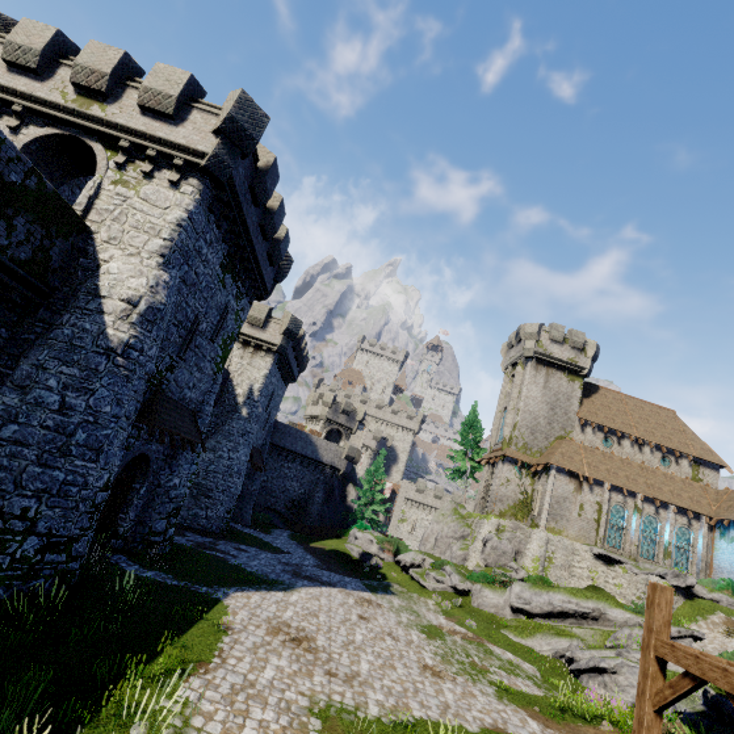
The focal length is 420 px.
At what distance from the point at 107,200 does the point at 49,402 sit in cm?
722

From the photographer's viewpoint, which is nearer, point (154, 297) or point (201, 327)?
point (154, 297)

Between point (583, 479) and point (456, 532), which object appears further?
point (456, 532)

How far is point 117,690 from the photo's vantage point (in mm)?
7485

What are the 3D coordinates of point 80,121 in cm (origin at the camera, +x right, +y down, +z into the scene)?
(-998, -856, 1463)

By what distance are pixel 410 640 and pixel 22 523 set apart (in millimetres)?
14785

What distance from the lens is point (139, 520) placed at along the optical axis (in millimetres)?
18493

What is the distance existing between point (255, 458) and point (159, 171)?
25067 mm

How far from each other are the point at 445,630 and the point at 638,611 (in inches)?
676

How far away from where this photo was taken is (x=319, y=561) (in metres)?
31.5

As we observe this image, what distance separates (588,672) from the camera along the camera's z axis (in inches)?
775

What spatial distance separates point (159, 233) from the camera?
1412cm

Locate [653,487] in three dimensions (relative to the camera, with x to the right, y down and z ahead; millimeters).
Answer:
(25782, 10891, 37897)

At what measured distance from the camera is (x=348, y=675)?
39.6 ft

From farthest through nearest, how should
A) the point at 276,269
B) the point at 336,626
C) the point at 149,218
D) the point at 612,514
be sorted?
the point at 612,514 → the point at 276,269 → the point at 336,626 → the point at 149,218

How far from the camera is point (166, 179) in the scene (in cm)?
1473

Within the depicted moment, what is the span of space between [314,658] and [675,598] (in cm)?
3108

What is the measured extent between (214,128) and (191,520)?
24512 millimetres

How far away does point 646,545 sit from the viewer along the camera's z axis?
119ft

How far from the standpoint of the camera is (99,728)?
6884 millimetres

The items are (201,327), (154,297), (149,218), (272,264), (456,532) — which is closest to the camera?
(154,297)

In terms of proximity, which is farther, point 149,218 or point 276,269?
point 276,269

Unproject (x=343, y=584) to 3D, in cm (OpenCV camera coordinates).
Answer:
(-137, 1264, 2436)
